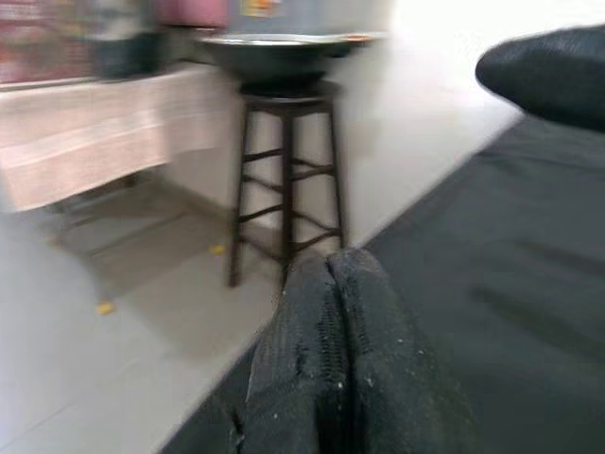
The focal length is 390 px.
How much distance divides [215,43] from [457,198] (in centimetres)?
65.1

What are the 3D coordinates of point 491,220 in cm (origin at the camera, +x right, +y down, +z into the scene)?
(15.6, -0.3, 32.6)

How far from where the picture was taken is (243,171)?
1024 mm

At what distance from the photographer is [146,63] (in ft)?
2.92

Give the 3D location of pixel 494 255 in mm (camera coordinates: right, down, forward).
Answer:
(137, 22, 280)

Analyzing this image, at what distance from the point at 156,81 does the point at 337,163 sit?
1.547 feet

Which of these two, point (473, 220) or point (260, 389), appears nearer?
point (260, 389)

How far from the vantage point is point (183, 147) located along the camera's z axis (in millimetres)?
992

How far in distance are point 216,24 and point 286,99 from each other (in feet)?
0.92

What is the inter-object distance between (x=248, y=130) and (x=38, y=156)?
44.5cm

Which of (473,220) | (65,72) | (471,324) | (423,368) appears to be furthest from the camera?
(65,72)

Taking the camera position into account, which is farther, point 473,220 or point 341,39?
point 341,39

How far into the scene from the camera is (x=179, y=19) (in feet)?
3.14

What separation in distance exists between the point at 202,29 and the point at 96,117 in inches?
13.65

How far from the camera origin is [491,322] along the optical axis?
22.2cm

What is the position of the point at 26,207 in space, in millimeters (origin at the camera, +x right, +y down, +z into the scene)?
(-561, -35, 770)

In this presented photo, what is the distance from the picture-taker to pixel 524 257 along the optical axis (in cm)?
27.9

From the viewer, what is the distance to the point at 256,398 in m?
0.06

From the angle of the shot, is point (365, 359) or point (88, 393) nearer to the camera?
point (365, 359)

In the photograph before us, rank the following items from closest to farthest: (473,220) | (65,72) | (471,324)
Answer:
(471,324)
(473,220)
(65,72)

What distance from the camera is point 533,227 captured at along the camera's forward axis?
1.036ft

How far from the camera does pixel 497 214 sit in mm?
336

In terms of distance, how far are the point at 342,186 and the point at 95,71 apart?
62.3 centimetres
